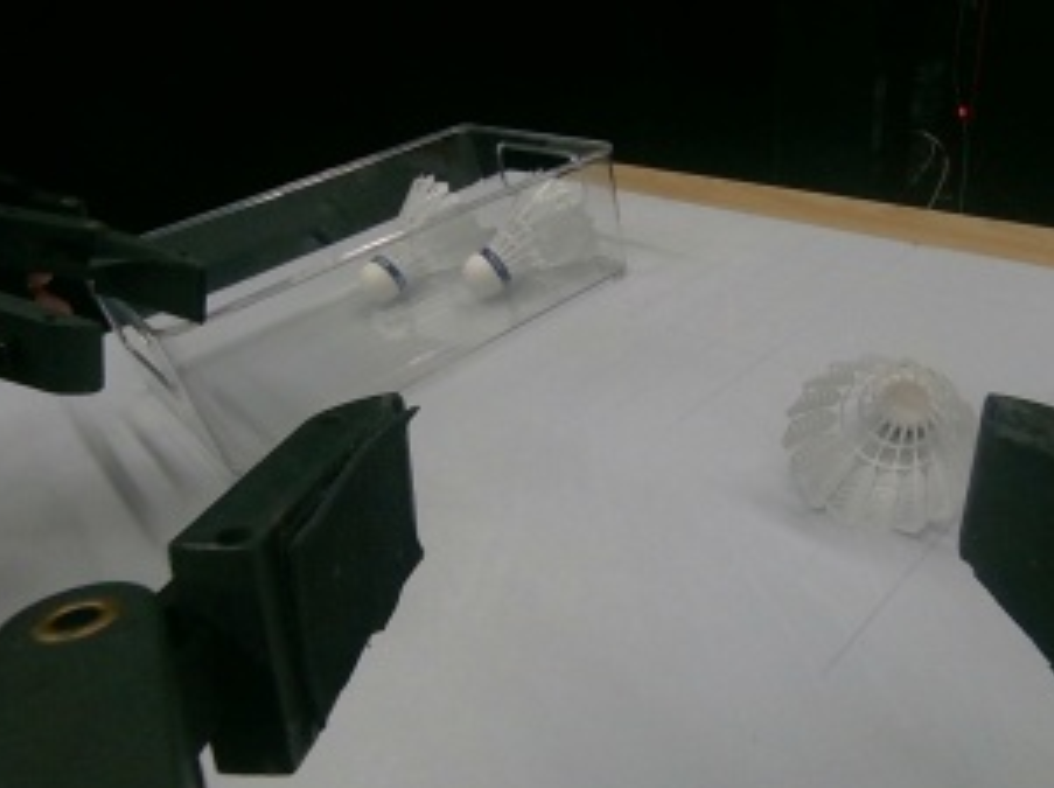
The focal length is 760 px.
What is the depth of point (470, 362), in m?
0.395
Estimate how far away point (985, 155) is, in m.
1.777
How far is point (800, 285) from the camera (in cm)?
41.8
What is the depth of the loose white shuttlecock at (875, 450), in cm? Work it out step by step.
Physical span ≈ 6.0 cm
Edge pixels: (860, 528), (894, 360)
Span in pixels = √((894 − 860)² + (528 − 360)²) = 171 px
Depth = focal length × physical span ÷ span in pixels = 760 × 6.0 ÷ 171 = 26.7 cm
